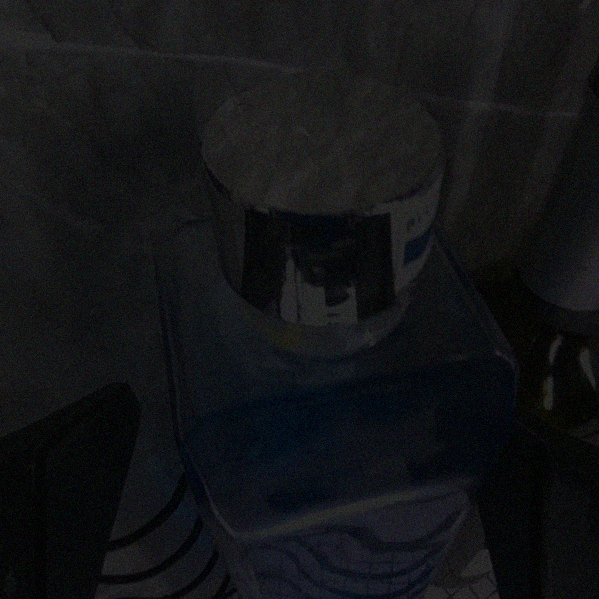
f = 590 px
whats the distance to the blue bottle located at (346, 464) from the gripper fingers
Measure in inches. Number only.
2.0
